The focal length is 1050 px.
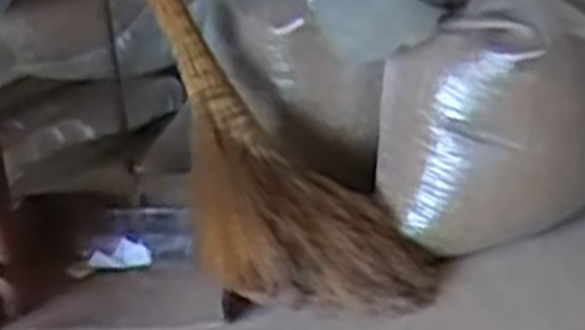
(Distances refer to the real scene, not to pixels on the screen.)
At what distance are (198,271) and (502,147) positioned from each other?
441 mm

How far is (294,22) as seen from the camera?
147.3 centimetres

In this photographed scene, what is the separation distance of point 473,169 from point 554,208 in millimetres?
162

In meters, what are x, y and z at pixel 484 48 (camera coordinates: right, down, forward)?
(0.238, -0.144, 1.286)

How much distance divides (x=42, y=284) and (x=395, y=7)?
59.4cm

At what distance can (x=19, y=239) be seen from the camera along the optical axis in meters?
1.408

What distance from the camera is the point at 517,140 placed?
1.317 meters

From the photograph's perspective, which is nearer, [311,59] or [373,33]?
[373,33]

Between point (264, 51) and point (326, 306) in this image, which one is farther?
point (264, 51)

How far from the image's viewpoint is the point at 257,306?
4.373 ft

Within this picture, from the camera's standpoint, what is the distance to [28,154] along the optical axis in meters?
1.682

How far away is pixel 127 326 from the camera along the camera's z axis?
4.589 ft

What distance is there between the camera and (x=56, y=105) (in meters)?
1.670

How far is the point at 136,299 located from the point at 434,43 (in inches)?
20.59

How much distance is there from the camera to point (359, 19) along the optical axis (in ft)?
4.431

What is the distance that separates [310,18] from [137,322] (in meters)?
0.463

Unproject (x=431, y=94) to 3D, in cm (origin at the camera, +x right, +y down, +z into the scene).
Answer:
(17.7, -9.0, 133.4)

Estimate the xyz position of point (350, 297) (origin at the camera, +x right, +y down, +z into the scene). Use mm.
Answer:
(73, 165, 1317)

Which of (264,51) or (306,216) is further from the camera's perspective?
(264,51)

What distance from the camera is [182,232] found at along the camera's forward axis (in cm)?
146.9

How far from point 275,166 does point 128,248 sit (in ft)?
0.797
